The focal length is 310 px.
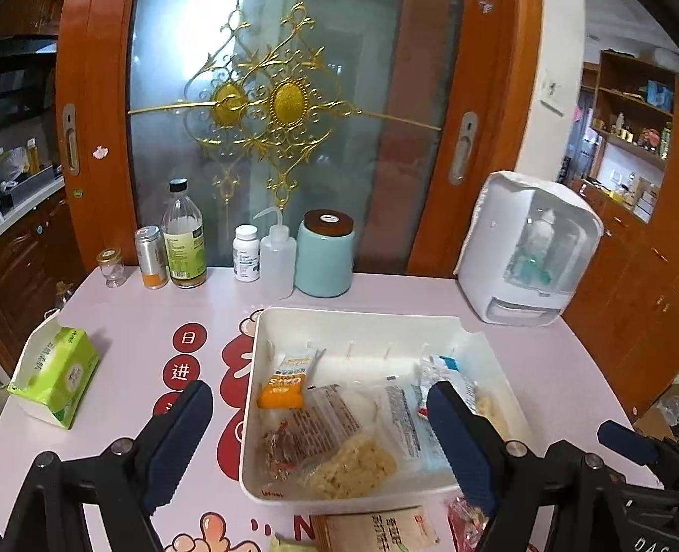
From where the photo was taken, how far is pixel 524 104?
1.554 feet

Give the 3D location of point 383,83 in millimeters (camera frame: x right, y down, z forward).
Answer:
(87, -353, 476)

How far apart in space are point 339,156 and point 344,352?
0.353 meters

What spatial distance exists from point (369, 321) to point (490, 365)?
18.1 centimetres

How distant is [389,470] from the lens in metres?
0.261

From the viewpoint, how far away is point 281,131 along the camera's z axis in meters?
0.491

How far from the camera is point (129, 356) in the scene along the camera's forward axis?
1.191 ft

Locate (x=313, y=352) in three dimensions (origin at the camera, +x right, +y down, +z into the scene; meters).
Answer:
(-0.034, 0.100, 0.391)

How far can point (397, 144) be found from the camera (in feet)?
1.796

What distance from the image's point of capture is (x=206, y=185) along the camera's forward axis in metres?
0.537

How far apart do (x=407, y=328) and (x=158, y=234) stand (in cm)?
43.7

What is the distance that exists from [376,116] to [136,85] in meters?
0.446

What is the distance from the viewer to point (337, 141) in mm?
526

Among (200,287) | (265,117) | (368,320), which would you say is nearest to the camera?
(368,320)

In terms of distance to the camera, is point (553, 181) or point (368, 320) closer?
point (368, 320)

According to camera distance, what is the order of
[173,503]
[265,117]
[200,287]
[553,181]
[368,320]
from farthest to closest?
1. [553,181]
2. [200,287]
3. [265,117]
4. [368,320]
5. [173,503]

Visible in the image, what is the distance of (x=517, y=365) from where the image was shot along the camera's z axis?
48.2 cm

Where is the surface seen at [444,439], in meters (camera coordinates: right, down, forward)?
(0.038, 0.056, 0.091)

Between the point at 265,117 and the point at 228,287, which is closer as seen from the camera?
the point at 265,117

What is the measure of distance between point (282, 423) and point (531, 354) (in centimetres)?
50.0

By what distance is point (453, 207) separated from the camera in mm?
616

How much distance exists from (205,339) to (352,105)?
46.8cm

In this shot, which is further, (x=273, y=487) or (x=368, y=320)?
(x=368, y=320)
